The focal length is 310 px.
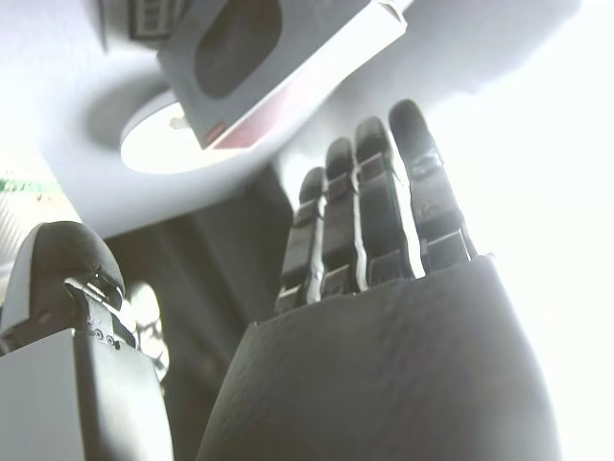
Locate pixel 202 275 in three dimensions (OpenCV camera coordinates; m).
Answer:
(-0.364, 0.087, 0.918)

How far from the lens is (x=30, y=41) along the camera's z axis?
18.2 centimetres

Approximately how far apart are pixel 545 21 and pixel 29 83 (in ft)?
1.458

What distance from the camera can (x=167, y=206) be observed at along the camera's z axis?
69.6 centimetres

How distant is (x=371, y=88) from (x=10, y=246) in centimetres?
46.0

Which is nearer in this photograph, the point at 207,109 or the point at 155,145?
the point at 207,109

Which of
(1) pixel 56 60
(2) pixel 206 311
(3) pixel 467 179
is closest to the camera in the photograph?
(1) pixel 56 60

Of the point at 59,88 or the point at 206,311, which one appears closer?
the point at 59,88

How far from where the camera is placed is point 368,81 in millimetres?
478

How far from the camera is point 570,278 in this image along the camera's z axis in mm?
442

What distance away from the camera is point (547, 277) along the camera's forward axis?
1.502ft

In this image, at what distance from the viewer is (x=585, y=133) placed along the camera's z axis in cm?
34.2

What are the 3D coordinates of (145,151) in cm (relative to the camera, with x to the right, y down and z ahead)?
(-19.5, -10.0, 33.6)

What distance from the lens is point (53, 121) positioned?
0.263m

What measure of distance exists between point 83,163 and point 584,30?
535mm

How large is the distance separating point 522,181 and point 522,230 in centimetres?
7.4

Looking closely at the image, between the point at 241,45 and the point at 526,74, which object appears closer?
the point at 241,45

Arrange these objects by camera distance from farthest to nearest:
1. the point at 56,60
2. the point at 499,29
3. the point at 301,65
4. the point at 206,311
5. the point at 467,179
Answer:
1. the point at 206,311
2. the point at 467,179
3. the point at 499,29
4. the point at 56,60
5. the point at 301,65

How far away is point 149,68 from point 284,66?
0.179 meters

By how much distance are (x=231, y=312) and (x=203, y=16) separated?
868 mm

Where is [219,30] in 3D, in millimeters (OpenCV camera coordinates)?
(-55, -108, 158)

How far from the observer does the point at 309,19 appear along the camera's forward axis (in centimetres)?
13.2

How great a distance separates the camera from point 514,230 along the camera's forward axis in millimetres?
452
